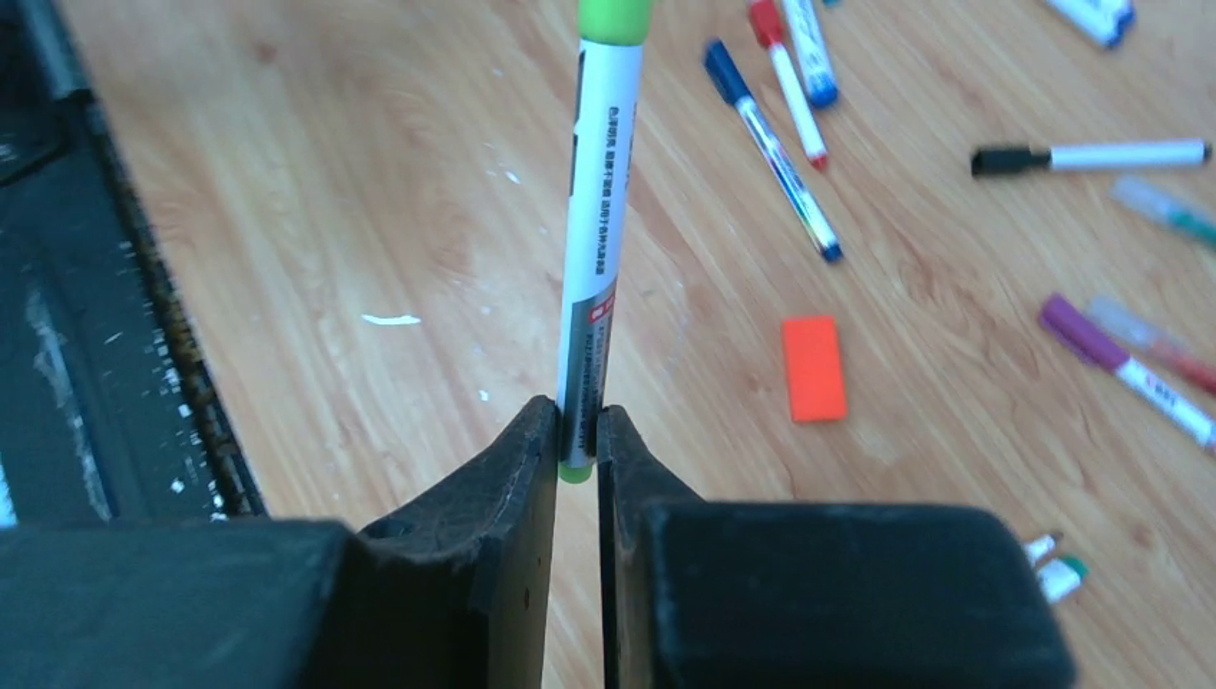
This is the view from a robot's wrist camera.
How long would the orange-red block at (808, 333) be if I held it up to a ruler?
A: 4.9 centimeters B: 17.2 centimeters C: 9.2 centimeters D: 2.6 centimeters
Answer:
A
The green pen at (601, 172) and the purple cap at (1061, 319): which is further from the camera?
A: the green pen B: the purple cap
Answer:
B
I'd like to know the width of the orange-red block at (808, 333).
A: 3.8 centimeters B: 5.5 centimeters C: 2.6 centimeters
Answer:
C
